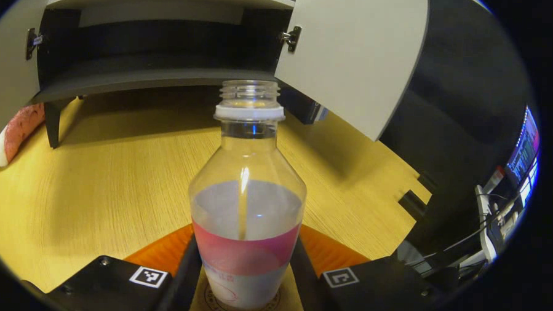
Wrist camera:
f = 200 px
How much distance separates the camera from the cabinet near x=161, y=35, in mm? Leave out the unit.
352
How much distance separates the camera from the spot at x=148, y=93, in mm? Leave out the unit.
404
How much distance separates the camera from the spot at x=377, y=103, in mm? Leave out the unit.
221
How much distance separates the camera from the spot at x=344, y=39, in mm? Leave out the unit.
229
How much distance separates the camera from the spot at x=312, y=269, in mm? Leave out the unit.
91
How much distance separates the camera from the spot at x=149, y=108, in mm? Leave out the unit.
354
